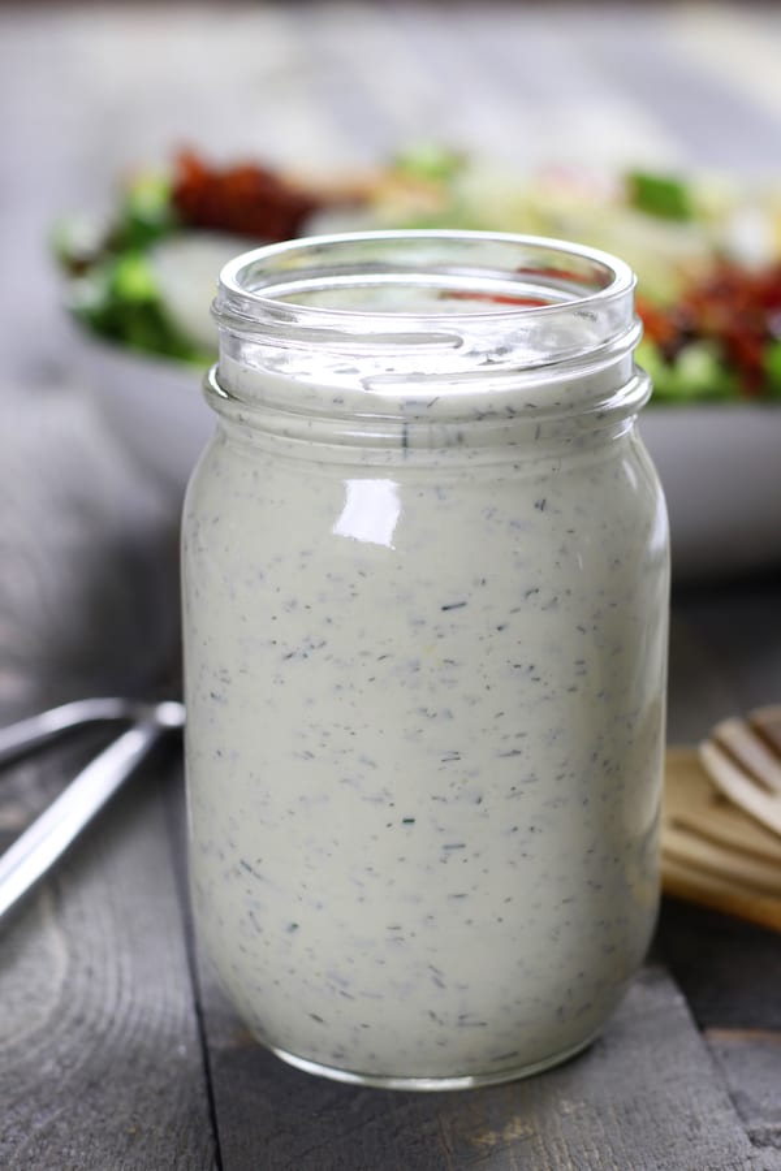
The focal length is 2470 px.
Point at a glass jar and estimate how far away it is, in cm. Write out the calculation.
Location: (424, 655)
Endpoints: (424, 232), (424, 1084)
Apparent span = 1084 - 232 = 852 px
Actual span ~ 13.6 cm
Depth = focal length * actual span / apparent span = 2470 * 13.6 / 852 = 39.4 cm
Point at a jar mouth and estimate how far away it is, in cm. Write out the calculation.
Location: (424, 324)
Endpoints: (218, 324), (639, 328)
Apparent span = sqrt((639 - 218)**2 + (328 - 324)**2) = 421 px
Actual span ~ 6.7 cm
Depth = focal length * actual span / apparent span = 2470 * 6.7 / 421 = 39.3 cm
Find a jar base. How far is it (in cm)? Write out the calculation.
Location: (434, 1081)
Endpoints: (275, 1055), (595, 1040)
Apparent span = sqrt((595 - 275)**2 + (1055 - 1040)**2) = 320 px
Actual span ~ 5.4 cm
Depth = focal length * actual span / apparent span = 2470 * 5.4 / 320 = 41.7 cm
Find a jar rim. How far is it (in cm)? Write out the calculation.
Location: (288, 259)
Endpoints: (221, 282), (631, 275)
Apparent span = sqrt((631 - 221)**2 + (282 - 275)**2) = 410 px
Actual span ~ 6.9 cm
Depth = focal length * actual span / apparent span = 2470 * 6.9 / 410 = 41.6 cm
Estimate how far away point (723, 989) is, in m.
0.45
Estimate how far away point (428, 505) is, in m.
0.38
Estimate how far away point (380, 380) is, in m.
0.38
